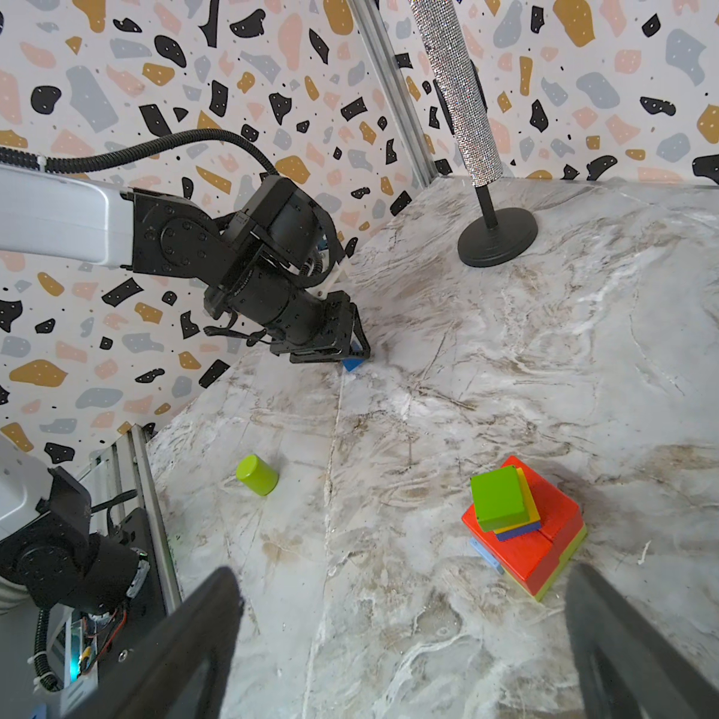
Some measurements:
the lime-green block @ 254,473 / the green block @ 498,495 distance ... 29.7 centimeters
the green block @ 498,495 span across ... 3.0 centimeters
camera-nearest of the lime-green block @ 254,473 and the green block @ 498,495 ... The green block
